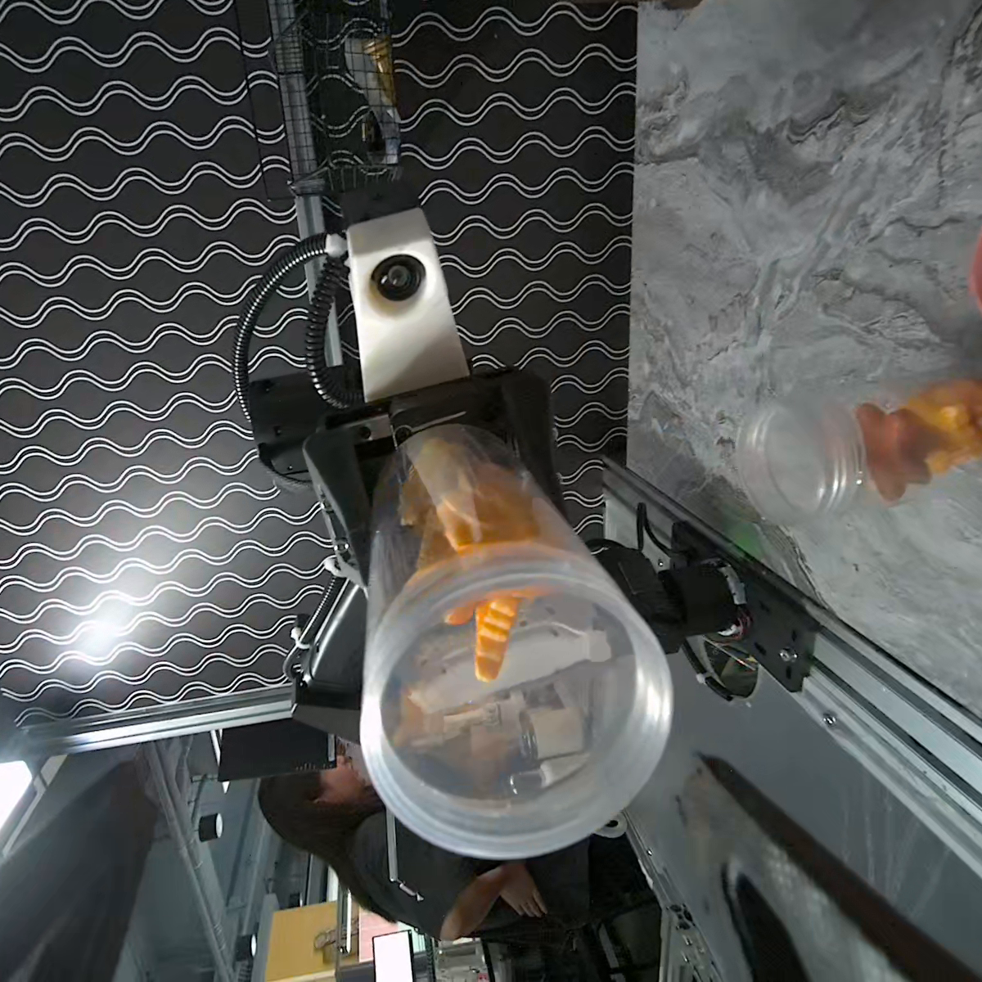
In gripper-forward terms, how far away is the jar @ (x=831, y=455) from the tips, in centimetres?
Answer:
The approach-axis offset between the TCP and the jar @ (x=831, y=455) is 18.3 cm.
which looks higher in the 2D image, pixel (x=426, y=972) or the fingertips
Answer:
The fingertips are higher in the 2D image.
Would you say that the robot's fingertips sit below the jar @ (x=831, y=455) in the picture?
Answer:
Yes.
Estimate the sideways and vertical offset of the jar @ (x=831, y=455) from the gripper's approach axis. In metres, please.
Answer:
The alignment correction needed for the jar @ (x=831, y=455) in the gripper's own frame is 0.197 m to the right and 0.021 m down.
